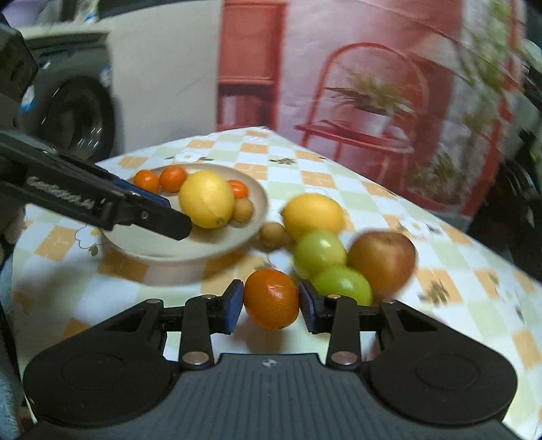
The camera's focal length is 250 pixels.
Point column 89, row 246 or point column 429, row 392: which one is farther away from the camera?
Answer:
point column 89, row 246
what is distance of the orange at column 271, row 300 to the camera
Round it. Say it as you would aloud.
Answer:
thirteen centimetres
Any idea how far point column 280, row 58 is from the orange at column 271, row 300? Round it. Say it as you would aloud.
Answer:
seventy-seven centimetres
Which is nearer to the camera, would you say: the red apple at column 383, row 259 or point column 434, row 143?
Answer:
the red apple at column 383, row 259
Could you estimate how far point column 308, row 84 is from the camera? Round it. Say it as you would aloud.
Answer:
seventy-one centimetres
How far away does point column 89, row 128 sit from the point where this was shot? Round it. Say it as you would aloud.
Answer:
ninety-one centimetres
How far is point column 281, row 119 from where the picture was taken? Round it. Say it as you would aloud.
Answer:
seventy-nine centimetres
